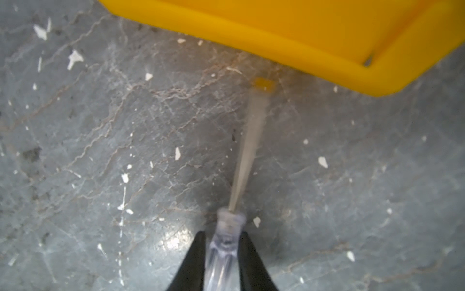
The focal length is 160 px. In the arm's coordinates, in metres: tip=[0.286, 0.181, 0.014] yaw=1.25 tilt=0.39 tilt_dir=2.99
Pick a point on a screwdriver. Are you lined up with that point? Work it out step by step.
Screwdriver: pixel (238, 183)
Spot straight below the gripper: (228, 238)
Gap right in the image ≈ 0.006 m
Gap up in the image ≈ 0.029 m
Image right, in the arm's axes = (cos(yaw), sin(yaw)) = (cos(1.25), sin(1.25)) = (0.315, 0.949)
Image up, in the arm's axes = (-sin(yaw), cos(yaw)) = (-0.949, 0.315)
Move = gap right × image right + gap up × image up = 0.006 × (0.315, 0.949) + 0.029 × (-0.949, 0.315) = (-0.026, 0.015) m
Target = tip + move = (0.286, 0.181) + (-0.026, 0.015) = (0.260, 0.196) m
Length of the move = √((-0.026)² + 0.015²) = 0.030 m
Lined up (within 0.02 m)? 0.030 ≥ 0.02, so no
